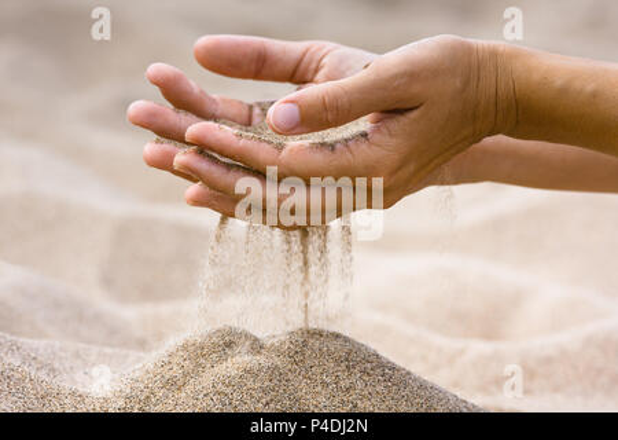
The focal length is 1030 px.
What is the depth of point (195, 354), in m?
0.459
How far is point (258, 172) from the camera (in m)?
0.441
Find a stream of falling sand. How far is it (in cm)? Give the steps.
Location: (276, 277)
Edge pixels: (202, 282), (352, 271)
Apparent size = √((352 - 202)² + (282 - 271)²) = 150 px
Real size ≈ 7.1 cm
Depth = focal length · real size / apparent size = 1030 · 7.1 / 150 = 48.8 cm
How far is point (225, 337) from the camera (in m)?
0.468
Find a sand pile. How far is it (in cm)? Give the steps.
Location: (279, 377)
Edge pixels: (125, 380), (477, 407)
Apparent size = √((477 - 125)² + (407 - 380)²) = 353 px
Real size ≈ 15.3 cm
Depth = focal length · real size / apparent size = 1030 · 15.3 / 353 = 44.6 cm
